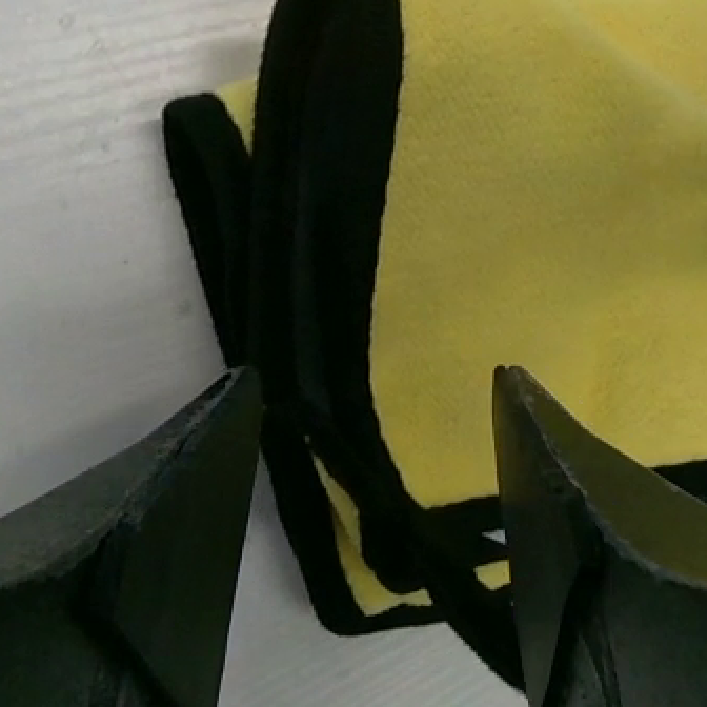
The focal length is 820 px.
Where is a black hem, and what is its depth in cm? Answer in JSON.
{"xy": [341, 215], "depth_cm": 16.9}
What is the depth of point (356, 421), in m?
0.18
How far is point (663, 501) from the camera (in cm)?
8.6
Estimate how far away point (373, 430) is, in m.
0.18
